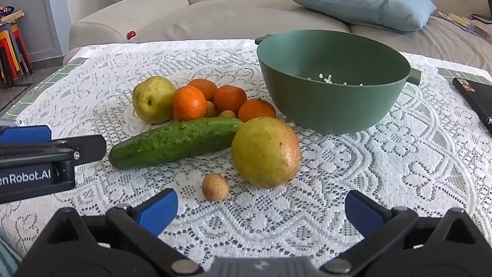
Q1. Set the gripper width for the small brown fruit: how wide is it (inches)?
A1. 1.0 in

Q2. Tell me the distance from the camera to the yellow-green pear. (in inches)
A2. 11.9 in

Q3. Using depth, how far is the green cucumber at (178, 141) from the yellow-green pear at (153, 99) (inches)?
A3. 3.1 in

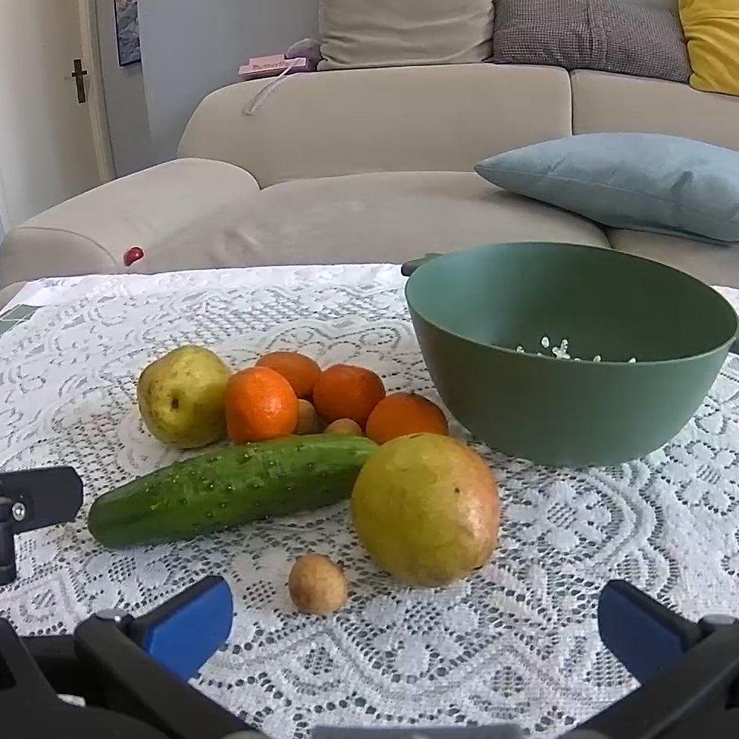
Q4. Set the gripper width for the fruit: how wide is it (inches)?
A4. 2.5 in

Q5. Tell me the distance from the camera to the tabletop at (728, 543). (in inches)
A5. 10.2 in

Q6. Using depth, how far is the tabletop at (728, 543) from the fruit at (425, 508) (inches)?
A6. 6.4 in

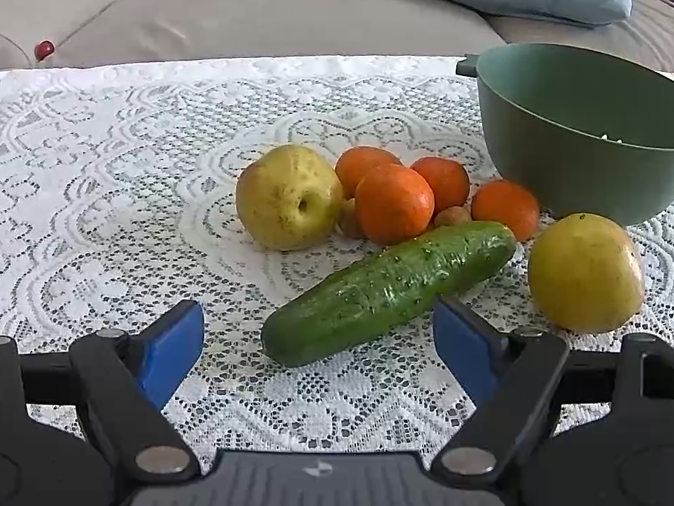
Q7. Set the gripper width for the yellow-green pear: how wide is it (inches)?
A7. 2.4 in

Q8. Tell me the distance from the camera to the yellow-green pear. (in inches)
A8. 11.3 in

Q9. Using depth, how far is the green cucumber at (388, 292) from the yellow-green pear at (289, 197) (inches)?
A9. 3.1 in

